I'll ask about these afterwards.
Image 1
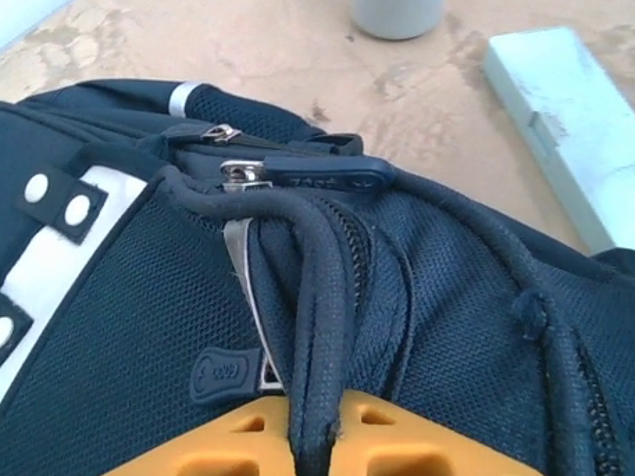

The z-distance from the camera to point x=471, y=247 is one hundred twenty-seven millimetres.
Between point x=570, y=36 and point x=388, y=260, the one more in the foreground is point x=388, y=260.
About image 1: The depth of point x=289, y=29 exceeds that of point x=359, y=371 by three hundred forty-five millimetres.
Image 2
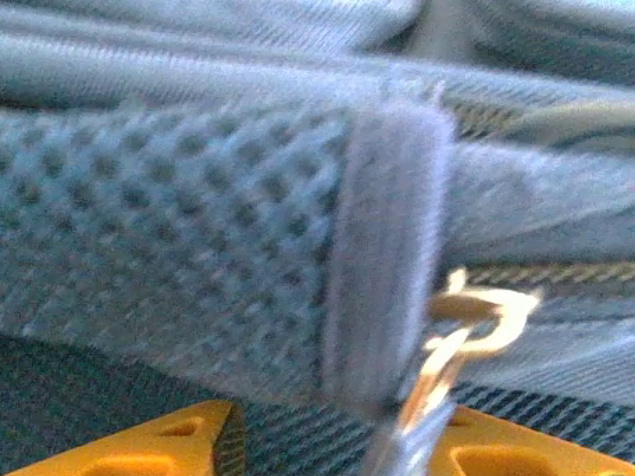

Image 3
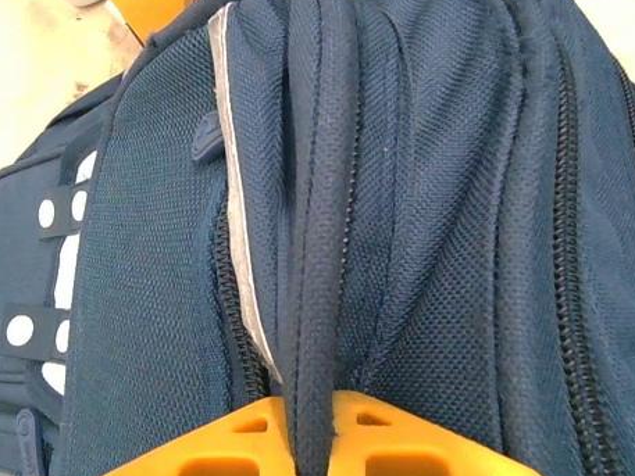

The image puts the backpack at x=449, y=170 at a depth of one hundred five millimetres.
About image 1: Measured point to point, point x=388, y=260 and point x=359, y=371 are twenty-seven millimetres apart.
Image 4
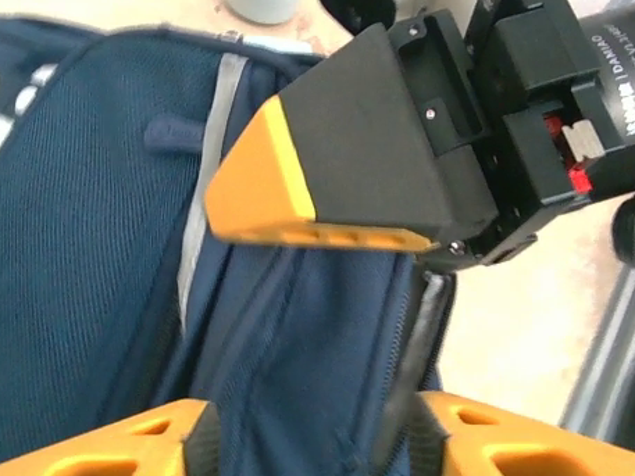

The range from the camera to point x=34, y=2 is four hundred sixty-five millimetres.
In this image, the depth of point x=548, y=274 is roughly four hundred sixty-six millimetres.
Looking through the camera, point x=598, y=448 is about seventy-one millimetres away.
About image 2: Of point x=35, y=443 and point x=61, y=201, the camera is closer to point x=61, y=201.
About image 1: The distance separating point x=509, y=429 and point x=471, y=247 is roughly forty-one millimetres.
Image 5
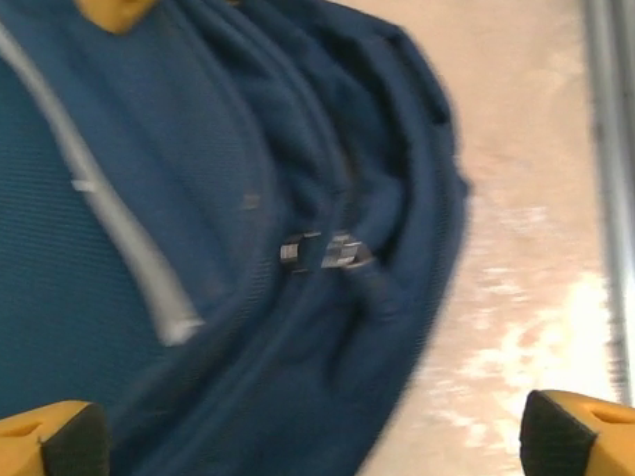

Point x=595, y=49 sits three hundred forty-two millimetres from the camera.
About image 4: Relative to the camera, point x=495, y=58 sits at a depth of one hundred twenty-nine millimetres.
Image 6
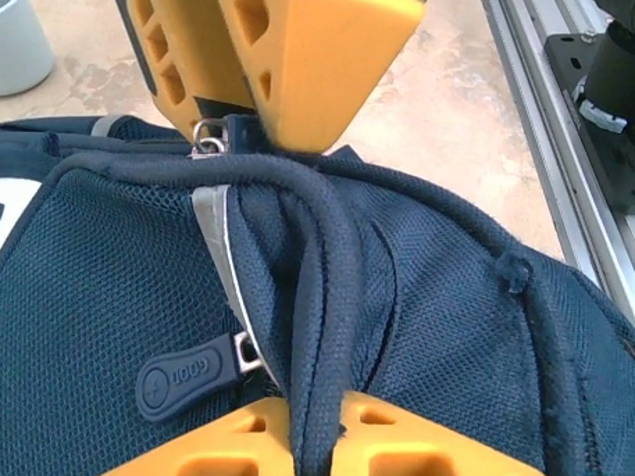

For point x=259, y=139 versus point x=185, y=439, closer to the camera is point x=185, y=439.
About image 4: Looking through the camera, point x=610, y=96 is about one hundred twenty-nine millimetres away.
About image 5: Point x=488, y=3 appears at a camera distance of three hundred sixty-seven millimetres.
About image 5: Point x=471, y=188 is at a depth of three hundred four millimetres.
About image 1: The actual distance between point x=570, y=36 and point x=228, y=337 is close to three hundred seventy-five millimetres.
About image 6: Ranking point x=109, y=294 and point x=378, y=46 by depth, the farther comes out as point x=109, y=294.
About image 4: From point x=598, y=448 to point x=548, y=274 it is four hundred twenty-six millimetres.
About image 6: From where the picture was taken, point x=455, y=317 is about one hundred seven millimetres away.
